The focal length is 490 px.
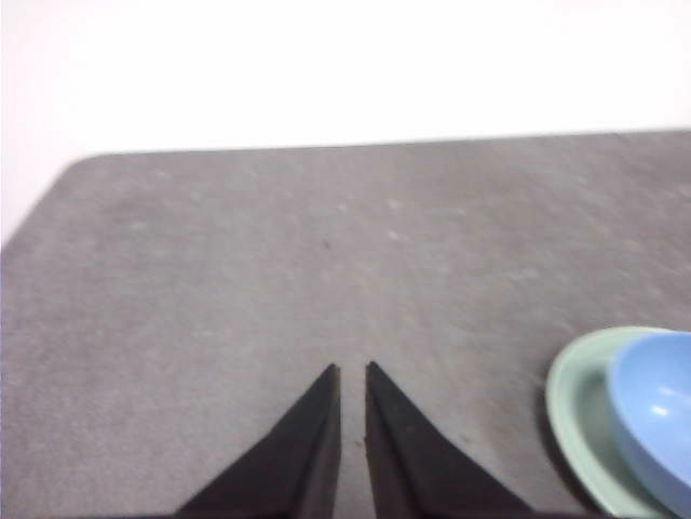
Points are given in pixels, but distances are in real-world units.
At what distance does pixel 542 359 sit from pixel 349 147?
46.5cm

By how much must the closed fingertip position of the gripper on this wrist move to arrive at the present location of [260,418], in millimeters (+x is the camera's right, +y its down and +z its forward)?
(-66, 82, 223)

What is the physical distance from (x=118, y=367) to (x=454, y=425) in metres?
0.259

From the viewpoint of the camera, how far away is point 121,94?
0.672m

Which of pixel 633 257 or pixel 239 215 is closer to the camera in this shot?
pixel 633 257

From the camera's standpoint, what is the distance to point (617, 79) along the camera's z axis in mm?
774

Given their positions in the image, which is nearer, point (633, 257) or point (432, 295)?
point (432, 295)

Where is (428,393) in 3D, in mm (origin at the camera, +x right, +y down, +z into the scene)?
(56, 100, 368)

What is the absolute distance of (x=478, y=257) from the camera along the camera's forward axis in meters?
0.516

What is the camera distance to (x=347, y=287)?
0.472 meters

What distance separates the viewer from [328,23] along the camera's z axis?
661 mm

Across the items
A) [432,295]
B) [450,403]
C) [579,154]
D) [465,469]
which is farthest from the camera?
[579,154]

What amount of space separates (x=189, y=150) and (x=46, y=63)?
0.664 ft

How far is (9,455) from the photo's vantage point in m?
0.319

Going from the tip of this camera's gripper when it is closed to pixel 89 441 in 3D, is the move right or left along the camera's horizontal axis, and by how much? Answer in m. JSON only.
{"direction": "left", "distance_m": 0.178}

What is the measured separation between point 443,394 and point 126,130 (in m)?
0.584

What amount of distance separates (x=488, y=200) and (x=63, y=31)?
1.892ft

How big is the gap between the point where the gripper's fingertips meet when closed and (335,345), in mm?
287

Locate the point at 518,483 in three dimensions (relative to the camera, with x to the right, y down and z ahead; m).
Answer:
(0.104, 0.140, 0.309)

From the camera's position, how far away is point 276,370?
38.4cm

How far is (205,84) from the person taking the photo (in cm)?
68.2

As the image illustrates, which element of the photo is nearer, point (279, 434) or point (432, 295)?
point (279, 434)

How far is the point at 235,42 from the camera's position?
2.155ft

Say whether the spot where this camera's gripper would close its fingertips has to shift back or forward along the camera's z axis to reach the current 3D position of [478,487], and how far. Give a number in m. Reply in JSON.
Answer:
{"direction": "back", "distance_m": 0.051}

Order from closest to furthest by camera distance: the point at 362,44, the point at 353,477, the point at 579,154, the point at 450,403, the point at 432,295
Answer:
the point at 353,477, the point at 450,403, the point at 432,295, the point at 362,44, the point at 579,154

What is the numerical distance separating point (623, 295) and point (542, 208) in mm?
173

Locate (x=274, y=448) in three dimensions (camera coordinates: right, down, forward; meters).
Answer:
(-0.013, 0.032, 0.083)
